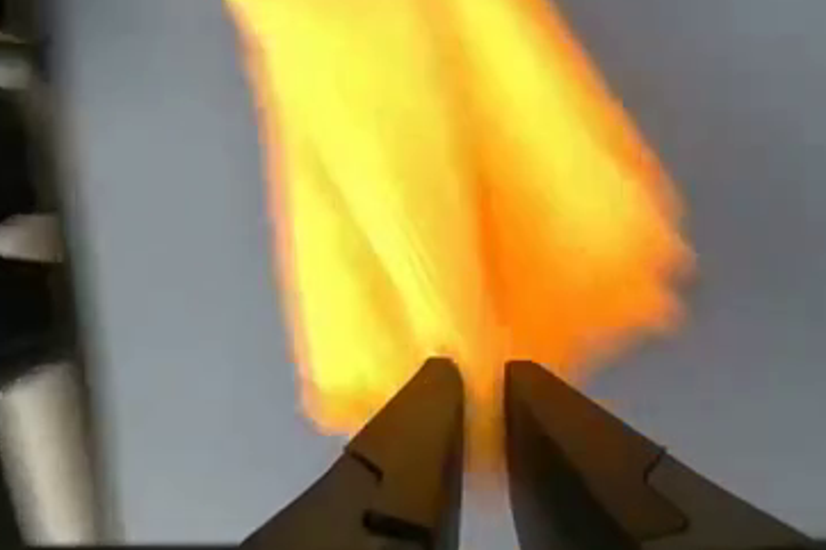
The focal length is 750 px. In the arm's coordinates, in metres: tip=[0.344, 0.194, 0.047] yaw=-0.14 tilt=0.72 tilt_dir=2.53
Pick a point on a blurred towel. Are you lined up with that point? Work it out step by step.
Blurred towel: at (450, 149)
Spot straight below the gripper: (586, 358)
Error right in the image ~ -0.015 m
Error up in the image ~ 0.037 m
Image right, in the arm's axes = (cos(yaw), sin(yaw)) = (cos(-0.14), sin(-0.14)) = (0.990, -0.140)
Image up, in the arm's axes = (-sin(yaw), cos(yaw)) = (0.140, 0.990)
Move = error right * image right + error up * image up = -0.015 * (0.990, -0.140) + 0.037 * (0.140, 0.990) = (-0.010, 0.039) m
New position = tip + move = (0.344, 0.194) + (-0.010, 0.039) = (0.334, 0.233) m
Length of the move = sqrt((-0.010)**2 + 0.039**2) = 0.040 m
Lined up (within 0.02 m)? 0.040 >= 0.02, so no
